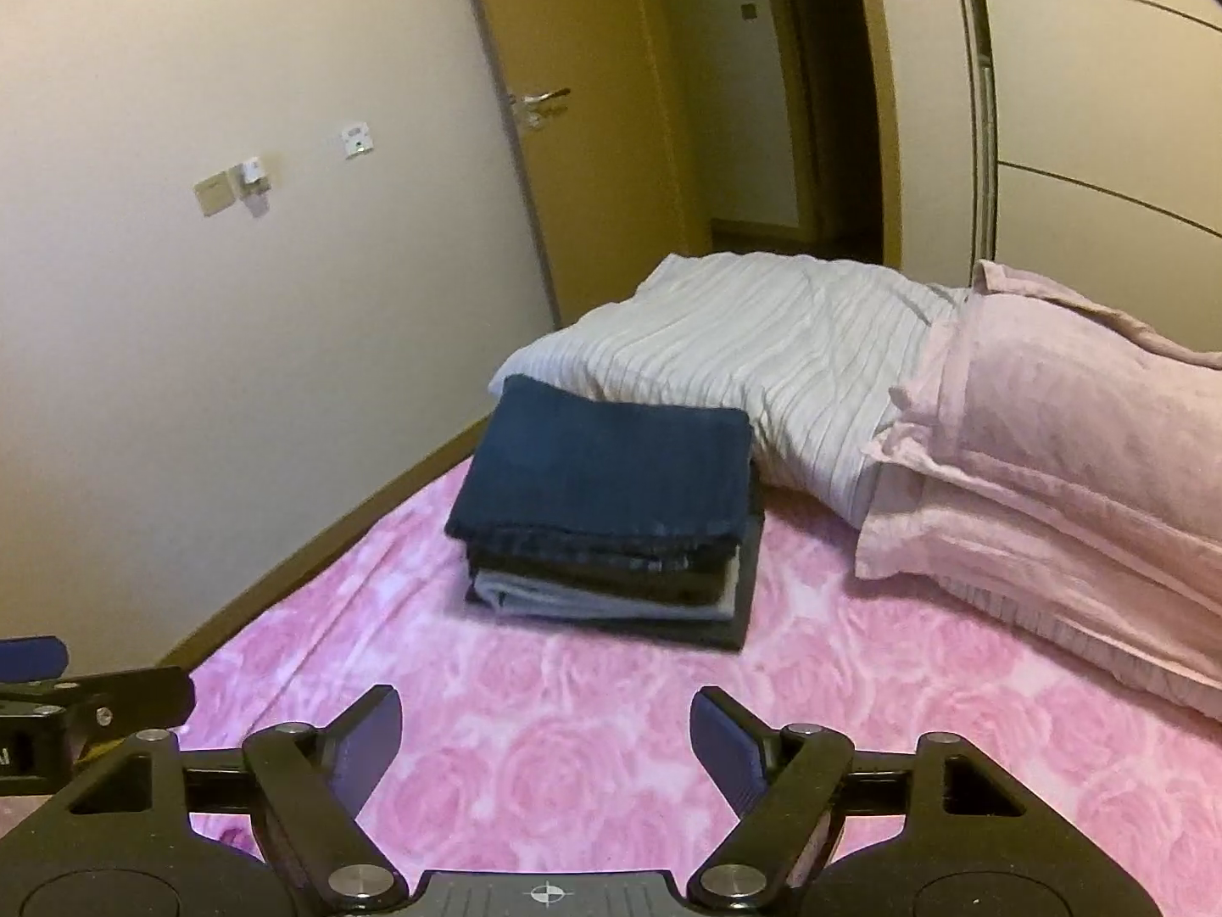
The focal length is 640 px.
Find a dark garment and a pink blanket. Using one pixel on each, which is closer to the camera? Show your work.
Dark garment: pixel (569, 478), depth ≈ 62.5 cm
Pink blanket: pixel (545, 750), depth ≈ 53.1 cm
Compare the depths: 53.1 < 62.5
Closer to the camera: pink blanket
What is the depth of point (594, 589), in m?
0.599
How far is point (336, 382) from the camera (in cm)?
151.9
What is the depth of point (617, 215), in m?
1.771
